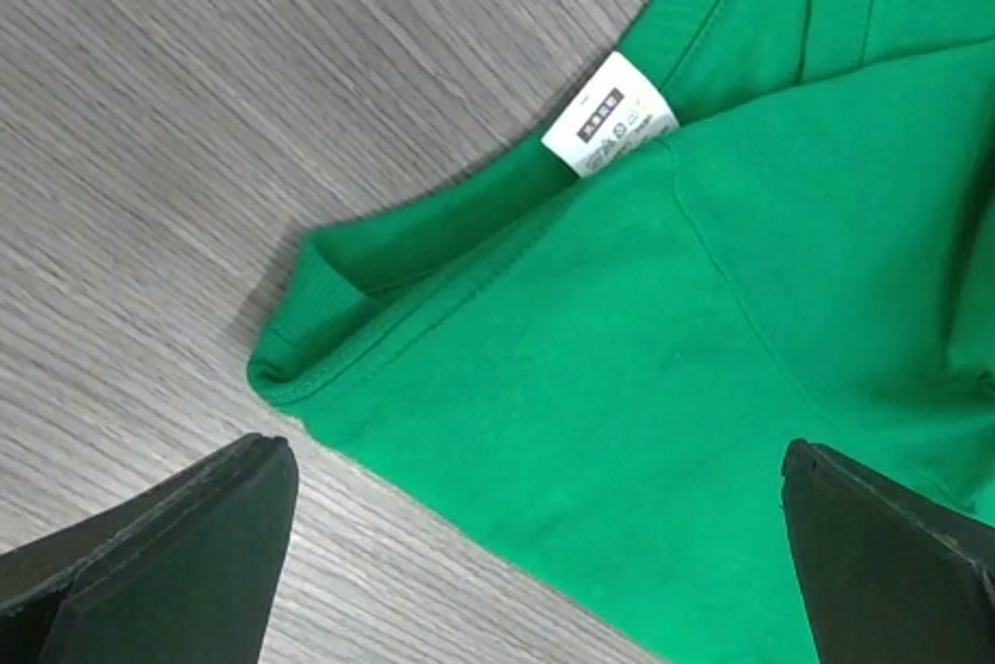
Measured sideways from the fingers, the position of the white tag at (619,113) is 2.1 cm to the right.
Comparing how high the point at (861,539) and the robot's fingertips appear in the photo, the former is lower.
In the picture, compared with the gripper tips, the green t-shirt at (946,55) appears higher.
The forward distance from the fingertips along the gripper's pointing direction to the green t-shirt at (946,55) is 15.1 cm.
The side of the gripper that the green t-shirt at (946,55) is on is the right.
